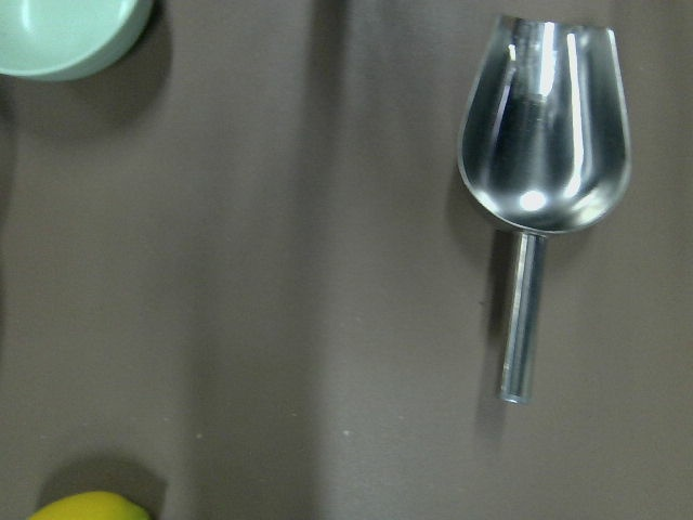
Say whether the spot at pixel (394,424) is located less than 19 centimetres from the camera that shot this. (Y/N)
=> N.
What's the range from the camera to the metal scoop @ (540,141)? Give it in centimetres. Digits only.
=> 30.0
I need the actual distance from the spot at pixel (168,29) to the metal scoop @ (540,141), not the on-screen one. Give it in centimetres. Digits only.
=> 25.2
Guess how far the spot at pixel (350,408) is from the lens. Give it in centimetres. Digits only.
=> 32.8
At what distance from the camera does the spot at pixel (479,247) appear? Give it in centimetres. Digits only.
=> 32.6
